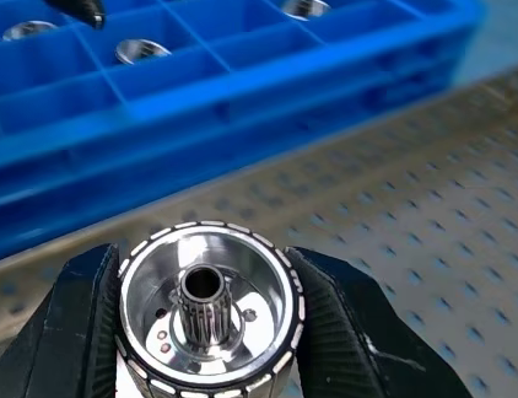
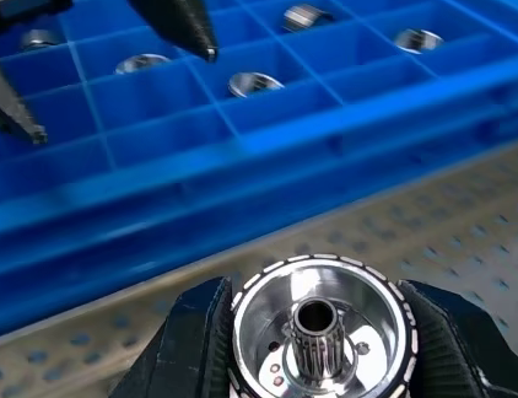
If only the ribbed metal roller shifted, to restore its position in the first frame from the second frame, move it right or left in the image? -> left
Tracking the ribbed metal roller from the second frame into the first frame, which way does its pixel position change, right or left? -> left
